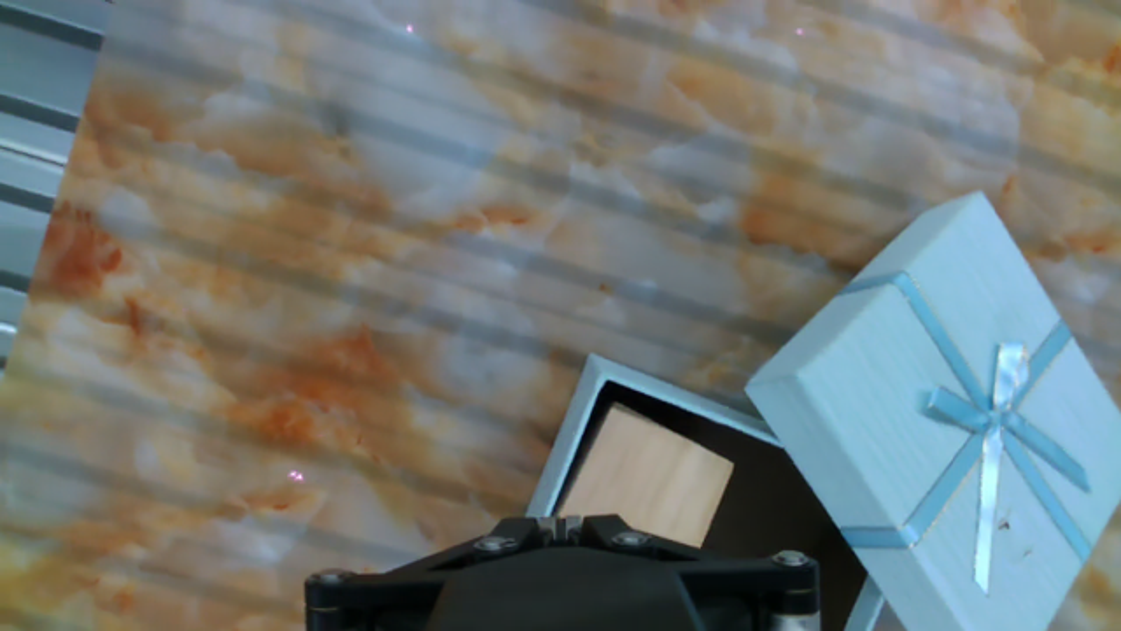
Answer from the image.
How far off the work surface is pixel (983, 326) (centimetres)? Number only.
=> 5.4
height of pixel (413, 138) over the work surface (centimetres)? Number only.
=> 0.0
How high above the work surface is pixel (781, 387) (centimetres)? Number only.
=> 8.9
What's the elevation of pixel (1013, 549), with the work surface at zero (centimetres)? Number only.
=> 7.8
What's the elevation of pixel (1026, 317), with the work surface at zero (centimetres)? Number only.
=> 4.0
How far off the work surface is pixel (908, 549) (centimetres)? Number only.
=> 9.8
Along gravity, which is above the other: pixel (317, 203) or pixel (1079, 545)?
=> pixel (1079, 545)
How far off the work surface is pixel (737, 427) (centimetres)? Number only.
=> 6.8
